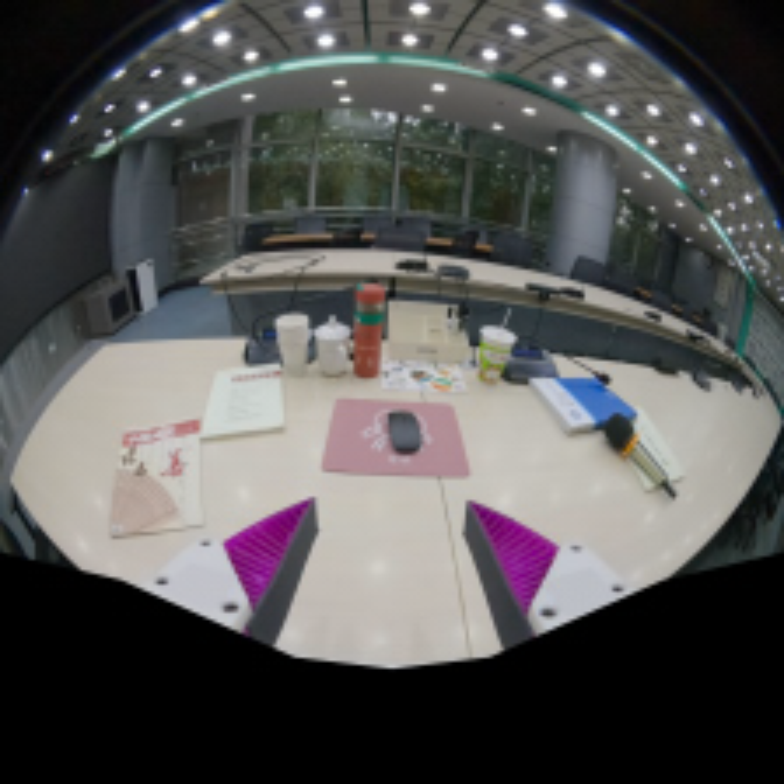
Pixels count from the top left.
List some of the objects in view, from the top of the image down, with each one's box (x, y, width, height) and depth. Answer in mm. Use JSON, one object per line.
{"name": "red bottle", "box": [354, 284, 31, 94], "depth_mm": 669}
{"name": "beige box", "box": [388, 301, 81, 63], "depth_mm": 861}
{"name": "white lidded mug", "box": [315, 315, 35, 59], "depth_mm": 684}
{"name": "white lidded mug", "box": [276, 315, 36, 59], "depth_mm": 661}
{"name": "green and white cup", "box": [480, 326, 38, 59], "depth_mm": 694}
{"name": "sticker sheet", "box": [382, 360, 84, 32], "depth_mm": 773}
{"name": "white notebook", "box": [200, 364, 84, 74], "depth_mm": 623}
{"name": "blue book", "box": [528, 378, 109, 56], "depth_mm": 683}
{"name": "pink mouse pad", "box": [322, 399, 147, 77], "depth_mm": 564}
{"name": "black computer mouse", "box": [388, 410, 32, 45], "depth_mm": 583}
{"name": "black and gold microphone", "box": [606, 413, 70, 84], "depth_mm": 546}
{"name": "red and white booklet", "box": [108, 420, 95, 119], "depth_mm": 415}

